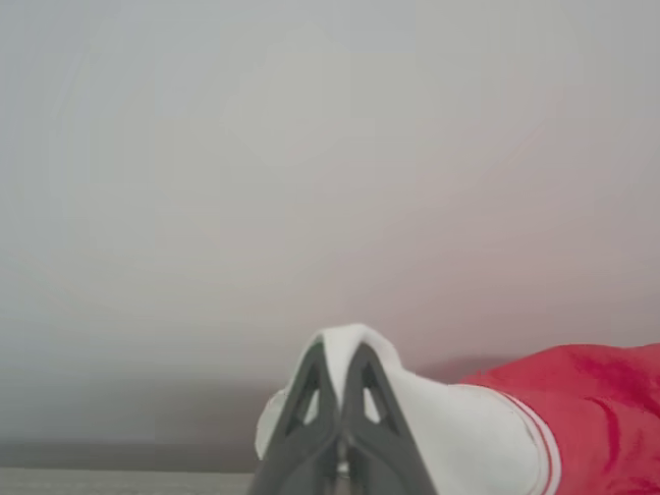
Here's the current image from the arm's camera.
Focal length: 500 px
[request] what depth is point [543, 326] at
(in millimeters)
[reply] Roughly 317 millimeters from the viewpoint.
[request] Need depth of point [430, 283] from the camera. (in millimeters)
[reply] Estimated at 312 millimeters.
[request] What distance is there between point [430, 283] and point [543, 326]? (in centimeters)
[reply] Around 8.0 centimeters, point to point.
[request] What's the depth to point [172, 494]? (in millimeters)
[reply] 233 millimeters or so.
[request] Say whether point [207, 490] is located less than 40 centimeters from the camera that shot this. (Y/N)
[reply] Y.
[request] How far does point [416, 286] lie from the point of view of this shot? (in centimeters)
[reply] About 31.2 centimeters from the camera.
